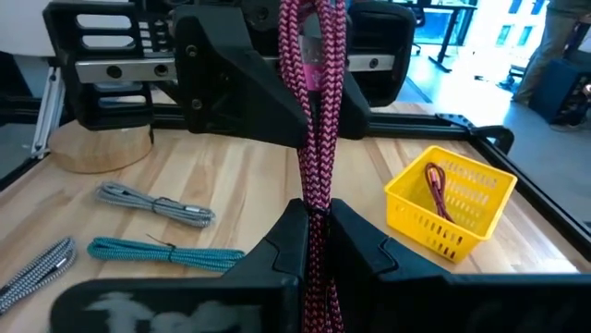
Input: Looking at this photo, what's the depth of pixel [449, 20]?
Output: 144.9 inches
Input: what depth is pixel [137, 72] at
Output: 5.6 inches
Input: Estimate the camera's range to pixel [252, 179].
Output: 17.2 inches
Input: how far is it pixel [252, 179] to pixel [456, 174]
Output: 11.3 inches
